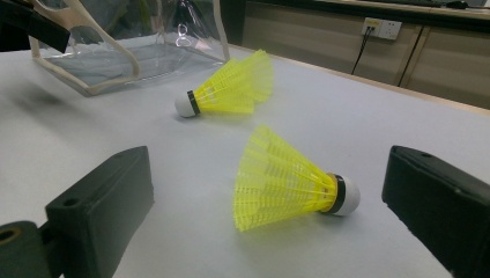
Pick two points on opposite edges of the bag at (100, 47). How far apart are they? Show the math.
Physical size ~ 30.8 cm
Edges: (31, 47), (227, 47)
Size in the image = 227 - 31 = 196 px
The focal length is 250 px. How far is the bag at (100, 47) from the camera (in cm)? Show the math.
Depth = focal length * physical size / size in the image = 250 * 30.8 / 196 = 39.3 cm
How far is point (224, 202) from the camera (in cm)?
17.8
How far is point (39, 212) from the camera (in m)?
0.161
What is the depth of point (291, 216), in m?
0.149
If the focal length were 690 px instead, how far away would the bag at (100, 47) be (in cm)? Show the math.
Depth = focal length * physical size / size in the image = 690 * 30.8 / 196 = 108.4 cm
